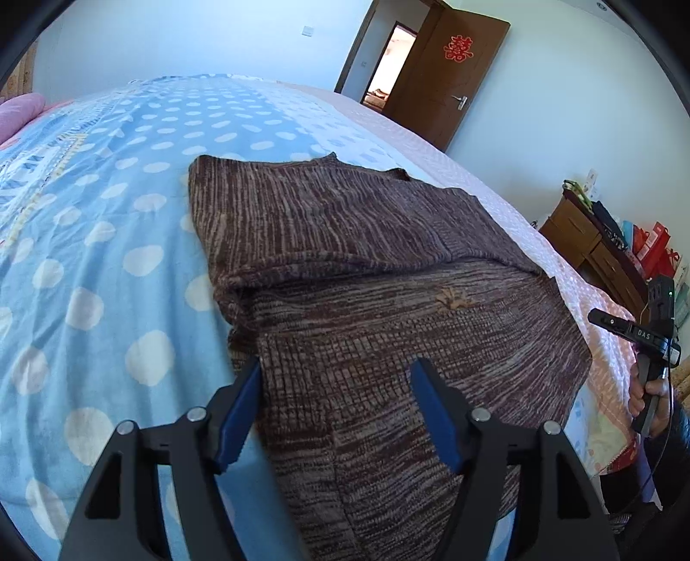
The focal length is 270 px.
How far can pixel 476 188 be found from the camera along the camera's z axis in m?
0.529

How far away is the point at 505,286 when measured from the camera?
25.2 centimetres

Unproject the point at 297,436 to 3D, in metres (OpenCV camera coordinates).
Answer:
(-0.017, 0.060, 0.099)

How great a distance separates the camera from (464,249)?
0.252 m

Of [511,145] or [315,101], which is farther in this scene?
[511,145]

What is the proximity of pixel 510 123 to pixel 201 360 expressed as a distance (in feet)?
7.984

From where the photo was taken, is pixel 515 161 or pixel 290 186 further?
pixel 515 161

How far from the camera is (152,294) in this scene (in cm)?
12.4

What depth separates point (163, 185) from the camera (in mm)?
188

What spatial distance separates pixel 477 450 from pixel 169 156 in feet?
1.139

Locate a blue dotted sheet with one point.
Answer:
[108, 225]

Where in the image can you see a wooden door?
(444,77)

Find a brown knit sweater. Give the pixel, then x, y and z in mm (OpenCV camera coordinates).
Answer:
(367, 268), at (20, -17, 174)

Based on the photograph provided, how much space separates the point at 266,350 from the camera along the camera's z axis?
119mm

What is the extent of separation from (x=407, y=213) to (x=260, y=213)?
149 mm

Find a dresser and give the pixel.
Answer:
[591, 250]

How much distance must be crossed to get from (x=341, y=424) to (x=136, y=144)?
1.253 ft

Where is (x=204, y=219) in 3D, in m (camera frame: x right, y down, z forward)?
(-0.093, -0.053, 0.163)

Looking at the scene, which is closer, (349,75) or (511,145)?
(511,145)

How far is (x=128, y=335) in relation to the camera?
10.3cm

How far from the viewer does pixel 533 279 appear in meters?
0.298
